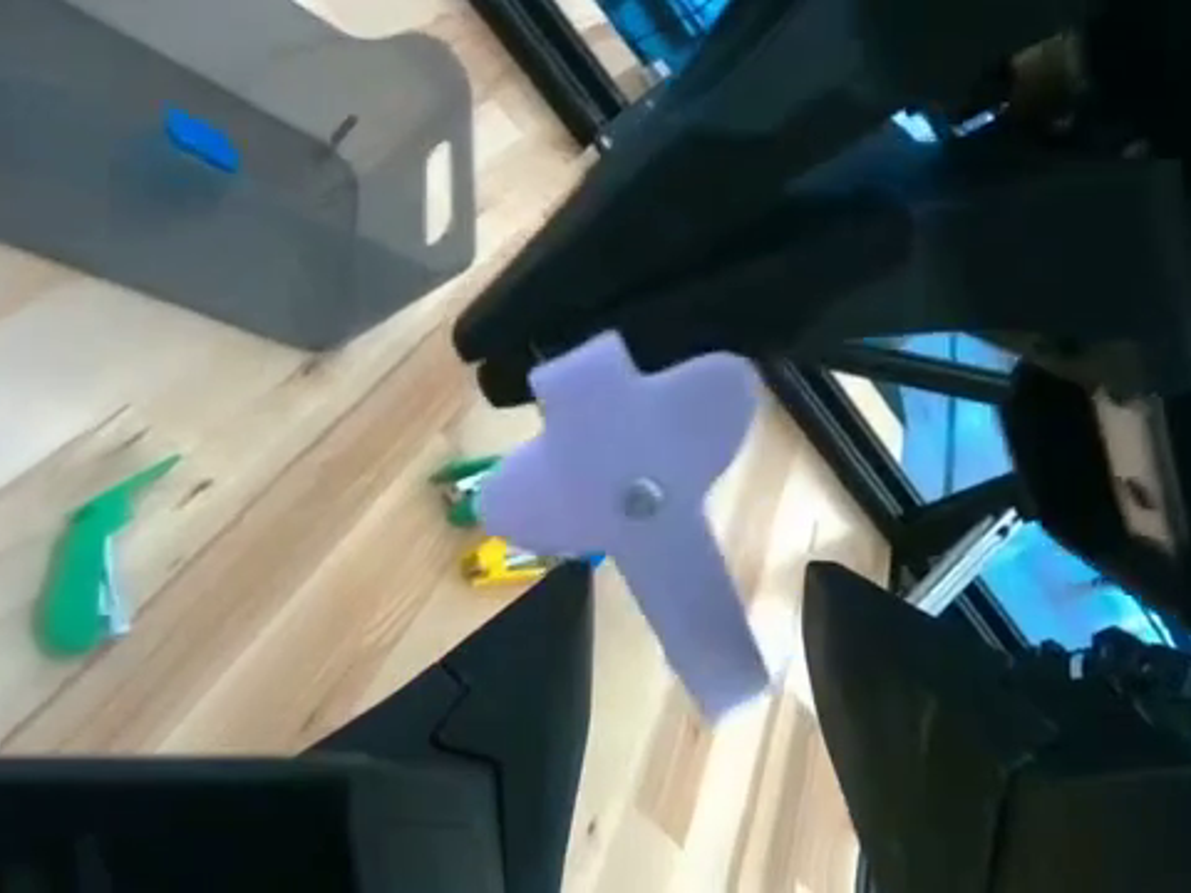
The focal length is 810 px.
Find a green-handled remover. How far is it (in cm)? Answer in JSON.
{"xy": [83, 618], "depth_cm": 23.3}
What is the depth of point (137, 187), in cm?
25.4
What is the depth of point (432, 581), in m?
0.345
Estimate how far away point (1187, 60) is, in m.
0.086
